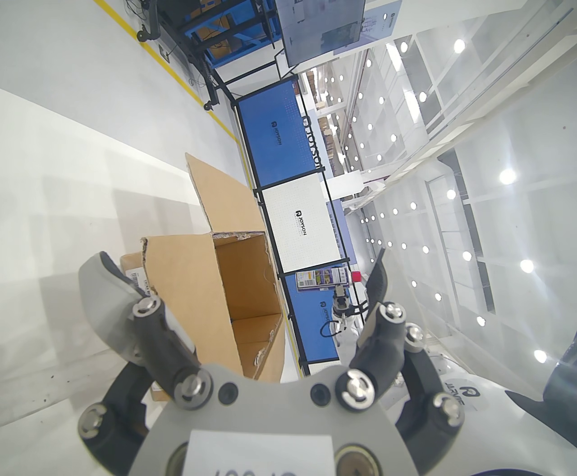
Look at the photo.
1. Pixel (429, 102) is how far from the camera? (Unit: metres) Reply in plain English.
About 3.92 meters.
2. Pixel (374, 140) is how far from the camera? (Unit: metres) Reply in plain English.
Its depth is about 5.90 meters.
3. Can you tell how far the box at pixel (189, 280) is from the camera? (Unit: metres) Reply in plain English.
0.22 meters.
